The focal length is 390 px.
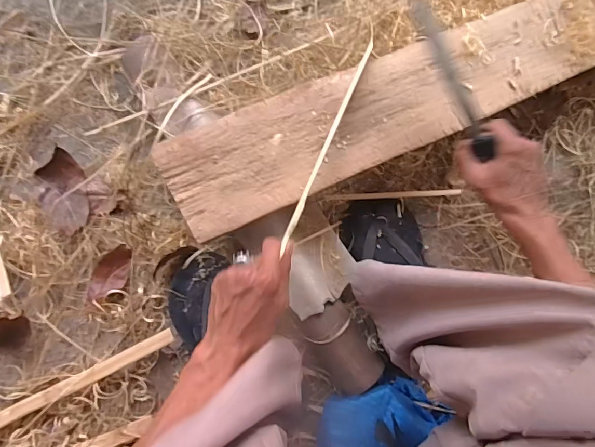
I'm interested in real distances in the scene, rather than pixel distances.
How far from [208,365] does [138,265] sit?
24.7 centimetres

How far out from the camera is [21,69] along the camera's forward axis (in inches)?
22.99

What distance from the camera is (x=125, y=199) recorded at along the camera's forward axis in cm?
57.3

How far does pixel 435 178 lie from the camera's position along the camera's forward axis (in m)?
0.585

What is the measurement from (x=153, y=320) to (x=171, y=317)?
0.075 ft

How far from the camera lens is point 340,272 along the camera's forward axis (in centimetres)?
54.0

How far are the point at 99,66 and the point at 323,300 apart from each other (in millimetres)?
458

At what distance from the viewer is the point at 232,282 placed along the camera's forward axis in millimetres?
395

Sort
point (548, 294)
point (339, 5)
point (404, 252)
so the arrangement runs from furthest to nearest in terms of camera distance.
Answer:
point (339, 5), point (404, 252), point (548, 294)

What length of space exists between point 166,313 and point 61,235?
16.8 centimetres

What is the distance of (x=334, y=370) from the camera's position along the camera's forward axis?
524mm

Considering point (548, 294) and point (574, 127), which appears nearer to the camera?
point (548, 294)

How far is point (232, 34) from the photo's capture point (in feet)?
1.954

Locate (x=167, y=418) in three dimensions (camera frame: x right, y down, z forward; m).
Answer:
(-0.111, 0.169, 0.347)

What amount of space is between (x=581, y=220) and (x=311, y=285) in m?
0.442

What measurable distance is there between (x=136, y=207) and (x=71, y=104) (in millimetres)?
172

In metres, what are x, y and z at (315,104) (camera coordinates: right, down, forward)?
(0.024, -0.146, 0.478)

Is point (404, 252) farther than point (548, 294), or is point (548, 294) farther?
point (404, 252)

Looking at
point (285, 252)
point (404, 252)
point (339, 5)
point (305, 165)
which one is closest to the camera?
point (285, 252)

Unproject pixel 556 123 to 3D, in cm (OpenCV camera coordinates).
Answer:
(41.1, -15.7, 57.9)

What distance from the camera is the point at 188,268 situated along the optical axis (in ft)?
1.820

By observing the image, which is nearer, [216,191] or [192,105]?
[216,191]

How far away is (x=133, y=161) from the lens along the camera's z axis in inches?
22.83
